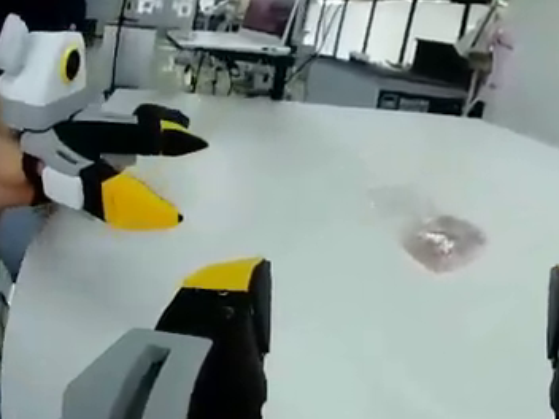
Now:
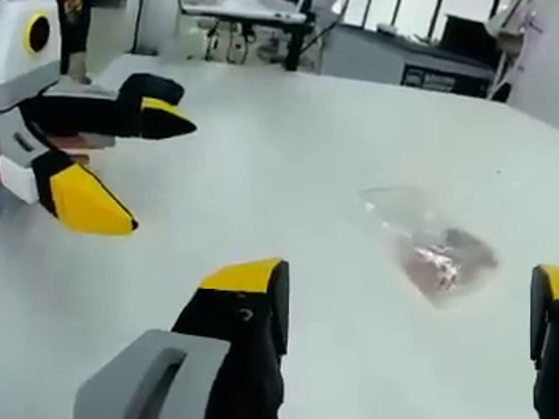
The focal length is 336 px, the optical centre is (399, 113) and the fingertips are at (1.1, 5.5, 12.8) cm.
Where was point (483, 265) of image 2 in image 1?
[478, 260]
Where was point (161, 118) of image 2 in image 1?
[178, 138]
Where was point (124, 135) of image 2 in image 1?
[145, 153]
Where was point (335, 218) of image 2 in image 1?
[332, 222]
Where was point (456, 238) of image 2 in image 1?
[450, 238]
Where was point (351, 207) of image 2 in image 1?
[346, 213]
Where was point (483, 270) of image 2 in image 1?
[479, 264]
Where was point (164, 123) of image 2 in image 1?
[180, 142]
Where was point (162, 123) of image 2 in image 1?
[179, 142]
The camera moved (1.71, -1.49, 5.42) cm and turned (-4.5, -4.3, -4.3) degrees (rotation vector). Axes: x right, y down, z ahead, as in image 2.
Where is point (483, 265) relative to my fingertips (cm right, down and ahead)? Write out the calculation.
Same point in image 1: (478, 260)
Lens distortion: too large to triangulate
Estimated depth ~ 24.1 cm
Right of the camera ~ 6.6 cm
Down from the camera ~ 12.1 cm
From the fingertips = (right, down, depth) - fingertips = (6.6, 12.1, 24.1) - (1.1, 5.5, 12.8) = (5.5, 6.6, 11.3) cm
Between the fingers? no
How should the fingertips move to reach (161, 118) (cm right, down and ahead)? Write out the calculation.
Same point in image 1: (178, 138)
Lens distortion: too large to triangulate
Estimated depth ~ 20.5 cm
Right of the camera ~ -17.9 cm
Down from the camera ~ 0.4 cm
From the fingertips = (right, down, depth) - fingertips = (-17.9, 0.4, 20.5) - (1.1, 5.5, 12.8) = (-19.0, -5.1, 7.7) cm
Between the fingers? no
